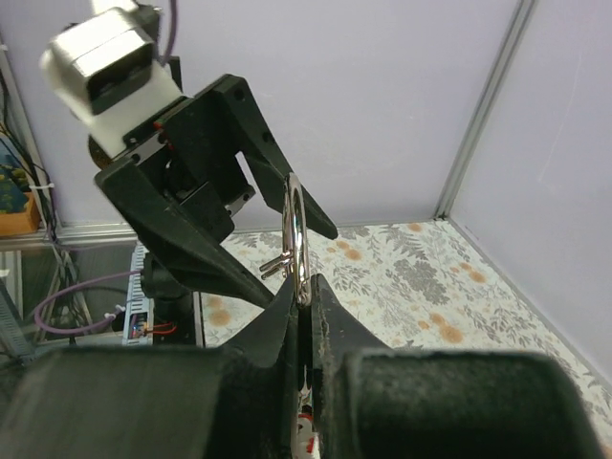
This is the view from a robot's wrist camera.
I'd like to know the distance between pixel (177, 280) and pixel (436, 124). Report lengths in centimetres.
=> 87.2
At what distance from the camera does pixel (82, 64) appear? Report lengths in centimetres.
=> 17.0
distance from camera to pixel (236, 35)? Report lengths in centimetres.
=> 71.4
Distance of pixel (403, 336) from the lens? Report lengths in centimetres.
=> 72.0
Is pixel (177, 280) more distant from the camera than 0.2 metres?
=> yep
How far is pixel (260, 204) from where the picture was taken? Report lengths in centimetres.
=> 94.8
